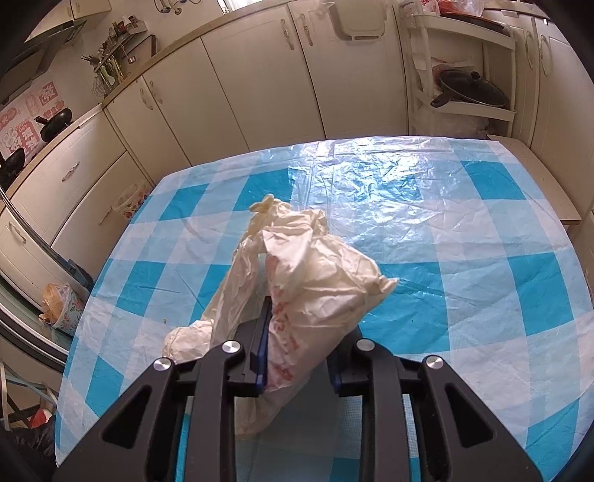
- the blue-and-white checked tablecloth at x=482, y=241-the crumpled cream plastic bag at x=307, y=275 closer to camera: crumpled cream plastic bag
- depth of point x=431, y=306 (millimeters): 108
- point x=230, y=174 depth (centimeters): 25
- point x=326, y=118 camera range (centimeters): 82
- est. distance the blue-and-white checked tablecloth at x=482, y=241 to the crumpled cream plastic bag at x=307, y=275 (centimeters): 13
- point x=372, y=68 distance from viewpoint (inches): 24
